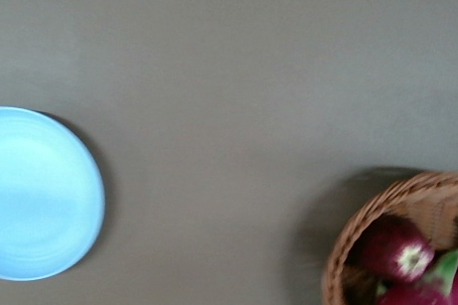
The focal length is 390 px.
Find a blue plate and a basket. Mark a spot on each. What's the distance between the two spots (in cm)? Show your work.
Blue plate: pixel (12, 186), depth ≈ 44.6 cm
Basket: pixel (436, 213), depth ≈ 45.7 cm
Difference in the image plane ≈ 50.3 cm
Depth difference = 45.7 - 44.6 = 1.1 cm
Total distance = √(difference in the image plane² + depth difference²) = √(50.3² + 1.1²) = 50.3 cm
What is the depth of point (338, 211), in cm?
46.4
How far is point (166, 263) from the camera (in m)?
0.475
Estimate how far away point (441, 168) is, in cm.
45.3
